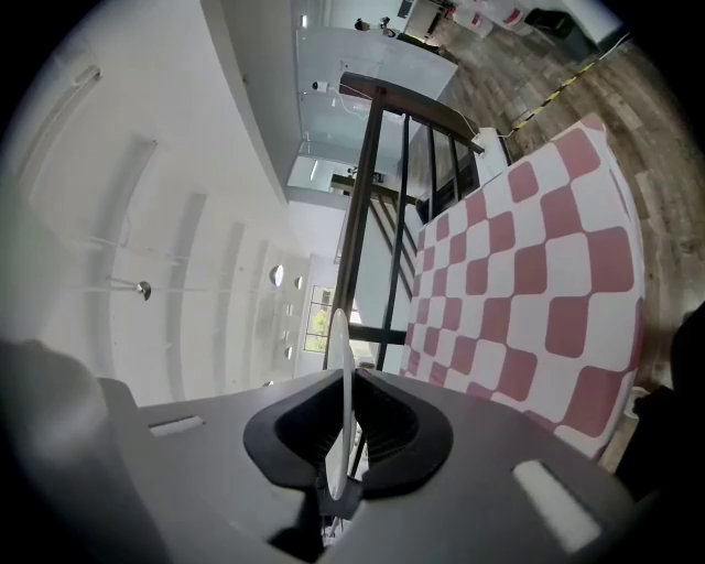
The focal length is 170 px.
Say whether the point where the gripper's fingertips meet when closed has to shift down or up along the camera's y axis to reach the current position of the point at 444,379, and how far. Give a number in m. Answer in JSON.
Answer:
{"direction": "down", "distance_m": 0.189}

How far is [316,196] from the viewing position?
301.8cm

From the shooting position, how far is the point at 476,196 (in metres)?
0.34

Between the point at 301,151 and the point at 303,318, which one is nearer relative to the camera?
the point at 301,151

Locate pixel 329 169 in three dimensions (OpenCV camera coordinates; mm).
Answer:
(-548, -2615, 3333)

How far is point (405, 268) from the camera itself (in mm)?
2135

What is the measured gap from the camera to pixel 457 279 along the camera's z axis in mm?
393

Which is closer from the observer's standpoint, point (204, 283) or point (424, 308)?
point (424, 308)

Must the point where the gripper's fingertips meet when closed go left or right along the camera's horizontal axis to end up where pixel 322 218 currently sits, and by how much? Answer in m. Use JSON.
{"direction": "left", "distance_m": 0.678}

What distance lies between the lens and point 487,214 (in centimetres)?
31.2

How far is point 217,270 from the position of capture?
2861mm

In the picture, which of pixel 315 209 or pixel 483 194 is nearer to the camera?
pixel 483 194

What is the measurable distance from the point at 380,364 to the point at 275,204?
300.5 centimetres

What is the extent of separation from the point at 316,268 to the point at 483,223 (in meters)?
5.27

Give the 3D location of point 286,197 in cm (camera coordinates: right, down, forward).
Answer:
(-130.4, -168.7, 291.3)

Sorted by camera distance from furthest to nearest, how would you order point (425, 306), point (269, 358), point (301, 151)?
point (269, 358) → point (301, 151) → point (425, 306)

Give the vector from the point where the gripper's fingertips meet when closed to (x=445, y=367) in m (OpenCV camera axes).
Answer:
(0.240, 0.159, 0.265)

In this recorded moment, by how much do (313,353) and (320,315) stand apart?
1.34m

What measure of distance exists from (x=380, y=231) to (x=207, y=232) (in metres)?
3.07

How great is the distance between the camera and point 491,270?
0.29 metres

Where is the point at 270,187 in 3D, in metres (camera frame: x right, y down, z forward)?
(-1.236, -1.429, 2.122)

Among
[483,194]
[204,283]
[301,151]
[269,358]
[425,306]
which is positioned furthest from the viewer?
[269,358]

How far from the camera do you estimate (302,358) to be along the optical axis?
532.3cm

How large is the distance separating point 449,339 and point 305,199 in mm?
3370

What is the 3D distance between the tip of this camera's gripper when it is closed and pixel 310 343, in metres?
5.83

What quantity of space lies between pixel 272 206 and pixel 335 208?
1.17 m

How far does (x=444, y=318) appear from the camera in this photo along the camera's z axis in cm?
41.8
